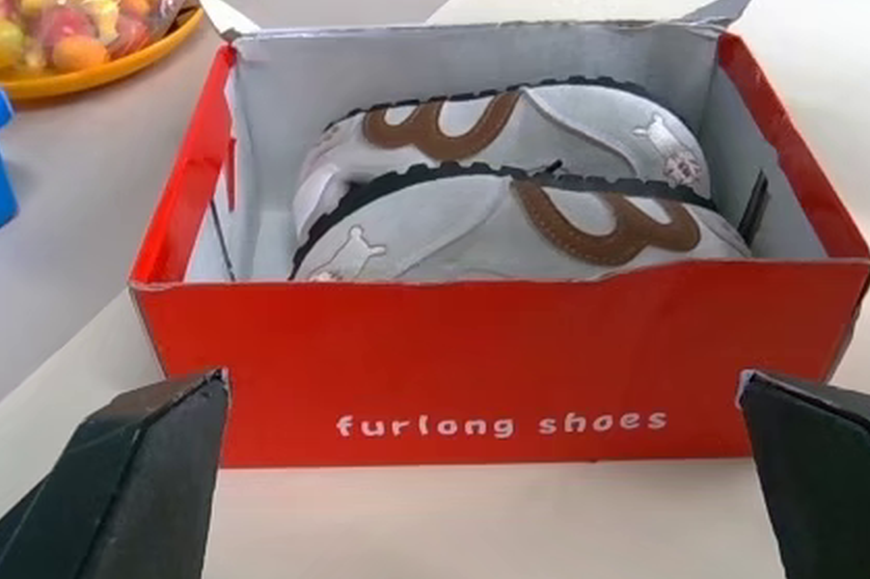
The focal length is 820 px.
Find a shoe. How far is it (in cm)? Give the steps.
Location: (578, 127)
Opposite edges: (301, 175), (691, 133)
Apparent span = sqrt((691 - 301)^2 + (175 - 133)^2) = 392 px
Actual span: about 14.0 cm
Distance from the camera = focal length * actual span / apparent span = 820 * 14.0 / 392 = 29.3 cm
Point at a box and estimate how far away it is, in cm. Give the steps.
Location: (592, 399)
Opposite edges: (131, 287), (840, 202)
Apparent span = sqrt((840 - 131)^2 + (287 - 202)^2) = 714 px
Actual span: about 19.2 cm
Distance from the camera = focal length * actual span / apparent span = 820 * 19.2 / 714 = 22.1 cm
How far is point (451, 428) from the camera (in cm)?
24.1
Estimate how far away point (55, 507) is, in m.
0.07
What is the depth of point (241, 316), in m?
0.21
